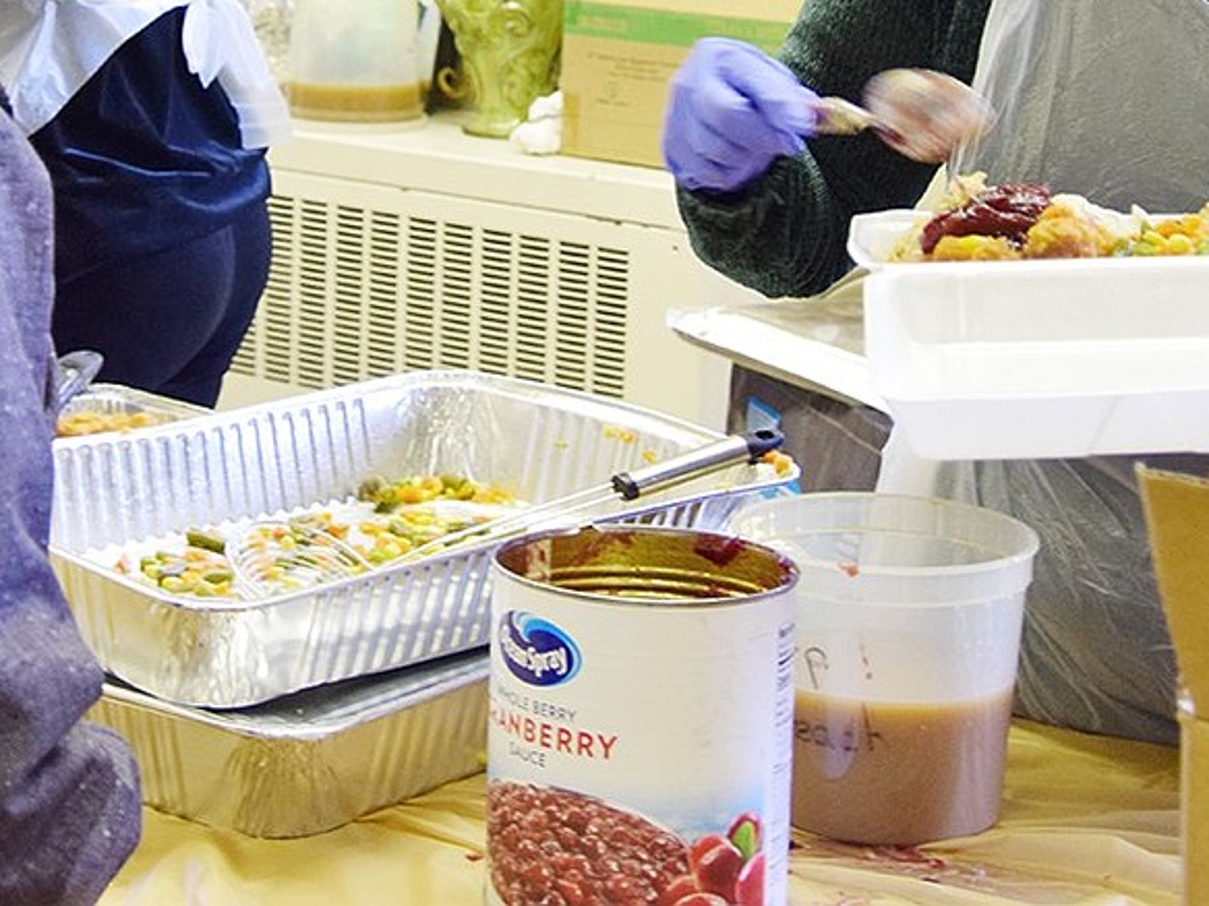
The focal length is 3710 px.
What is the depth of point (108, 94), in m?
2.804
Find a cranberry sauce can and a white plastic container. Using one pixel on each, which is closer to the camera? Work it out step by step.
Cranberry sauce can: pixel (640, 718), depth ≈ 155.1 cm
White plastic container: pixel (1116, 348), depth ≈ 183.7 cm
Compare the depths: 155.1 < 183.7
Closer to the camera: cranberry sauce can
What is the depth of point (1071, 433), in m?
1.693
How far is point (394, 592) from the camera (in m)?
1.816
